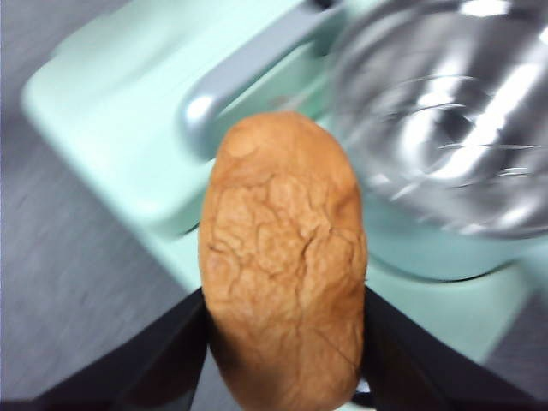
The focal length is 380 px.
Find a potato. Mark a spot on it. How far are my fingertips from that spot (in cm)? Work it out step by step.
Where the fingertips would meet: at (284, 296), depth ~ 12.3 cm
Potato: at (284, 253), depth ~ 9.4 cm
Ahead = object depth - fingertip depth = 9.4 - 12.3 = -2.9 cm
Right of the fingertips ~ 0.0 cm
Down from the fingertips ~ -1.8 cm
Distance = sqrt(ahead**2 + right**2 + down**2) = sqrt((-2.9)**2 + 0.0**2 + (-1.8)**2) = 3.4 cm
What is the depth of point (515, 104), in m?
0.226
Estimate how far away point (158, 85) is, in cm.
26.8
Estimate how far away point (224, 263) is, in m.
0.097
